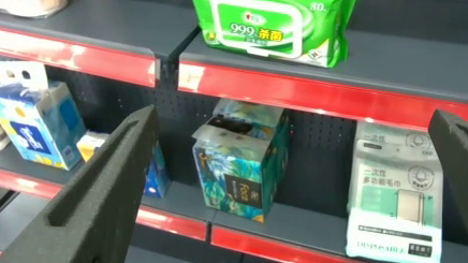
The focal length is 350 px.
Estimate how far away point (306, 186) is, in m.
0.776
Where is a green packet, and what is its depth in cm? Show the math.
Position in the image: (274, 10)
Opposite edges: (194, 5), (348, 19)
Size in pixels = √((348 − 194)² + (19 − 5)²) = 155 px
Real size ≈ 18.4 cm
Depth = focal length × real size / size in pixels = 350 × 18.4 / 155 = 41.5 cm
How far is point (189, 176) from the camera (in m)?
0.780
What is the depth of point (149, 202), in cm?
73.5
